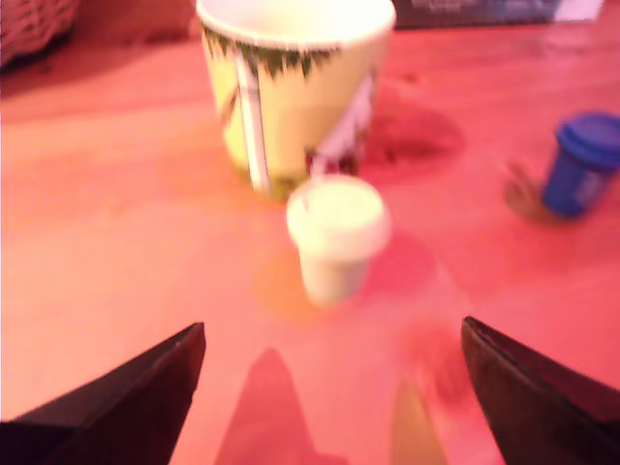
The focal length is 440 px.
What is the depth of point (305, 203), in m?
0.15
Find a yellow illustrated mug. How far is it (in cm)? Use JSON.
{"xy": [296, 82], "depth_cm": 16.6}
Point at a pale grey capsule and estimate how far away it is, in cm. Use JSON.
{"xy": [338, 235], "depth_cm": 14.4}
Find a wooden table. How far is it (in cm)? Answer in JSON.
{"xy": [117, 242], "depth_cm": 19.3}
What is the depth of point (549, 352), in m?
0.16
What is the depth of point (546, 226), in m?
0.21
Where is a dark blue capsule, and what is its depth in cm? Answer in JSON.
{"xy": [581, 165], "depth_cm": 19.2}
